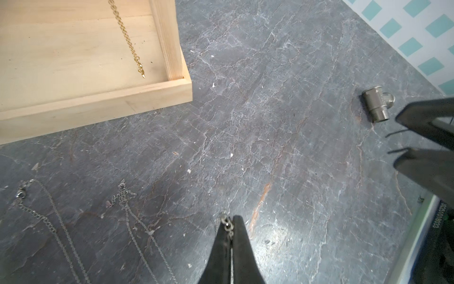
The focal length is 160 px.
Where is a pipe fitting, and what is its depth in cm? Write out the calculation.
Location: (376, 105)
Opposite edges: (375, 87), (386, 119)
Size in pixels = √((386 - 375)² + (119 - 87)²) = 34 px
Real size ≈ 5.1 cm
Depth = focal length × real size / size in pixels = 160 × 5.1 / 34 = 24.0 cm
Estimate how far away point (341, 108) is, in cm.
25.3
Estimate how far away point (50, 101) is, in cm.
17.1
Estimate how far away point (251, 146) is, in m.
0.203
